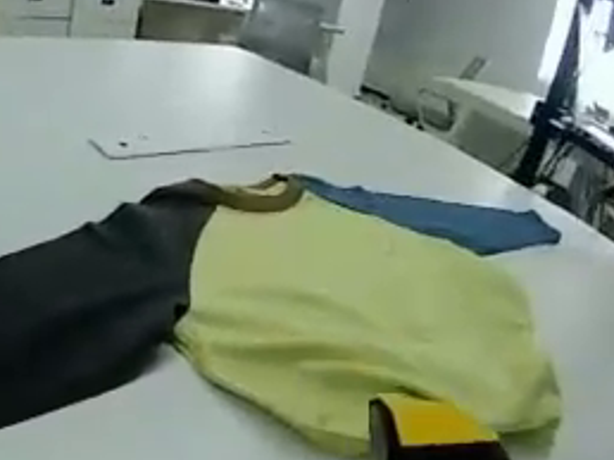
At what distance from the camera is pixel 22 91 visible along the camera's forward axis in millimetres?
585

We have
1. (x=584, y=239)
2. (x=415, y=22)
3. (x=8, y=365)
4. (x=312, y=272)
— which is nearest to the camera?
(x=8, y=365)

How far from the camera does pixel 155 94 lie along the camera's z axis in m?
0.738

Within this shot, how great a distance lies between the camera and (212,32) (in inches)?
119.71

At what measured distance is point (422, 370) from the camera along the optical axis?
311 millimetres

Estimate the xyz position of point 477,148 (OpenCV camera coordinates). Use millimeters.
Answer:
(947, -412, 2617)

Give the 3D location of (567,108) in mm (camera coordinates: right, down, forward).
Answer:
(633, -259, 1048)

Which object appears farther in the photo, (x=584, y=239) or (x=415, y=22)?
(x=415, y=22)

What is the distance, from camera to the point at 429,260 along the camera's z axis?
0.499 metres

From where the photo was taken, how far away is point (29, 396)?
0.215 metres

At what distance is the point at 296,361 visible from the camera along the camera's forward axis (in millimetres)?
308

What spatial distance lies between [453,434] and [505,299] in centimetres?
39.1

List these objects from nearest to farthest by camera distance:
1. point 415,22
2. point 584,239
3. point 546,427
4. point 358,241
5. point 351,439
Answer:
point 351,439, point 546,427, point 358,241, point 584,239, point 415,22

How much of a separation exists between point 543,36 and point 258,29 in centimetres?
303.0

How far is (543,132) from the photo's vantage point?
1097 millimetres

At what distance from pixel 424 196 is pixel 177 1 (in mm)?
2392

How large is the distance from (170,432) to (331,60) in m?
4.579

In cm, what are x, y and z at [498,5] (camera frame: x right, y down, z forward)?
(207.3, -213.1, 448.2)

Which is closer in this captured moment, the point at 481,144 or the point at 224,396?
the point at 224,396

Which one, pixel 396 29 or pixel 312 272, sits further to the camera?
pixel 396 29

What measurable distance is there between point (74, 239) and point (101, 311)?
8.6 centimetres

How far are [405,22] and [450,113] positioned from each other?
8.022 feet

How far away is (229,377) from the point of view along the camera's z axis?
0.276 m
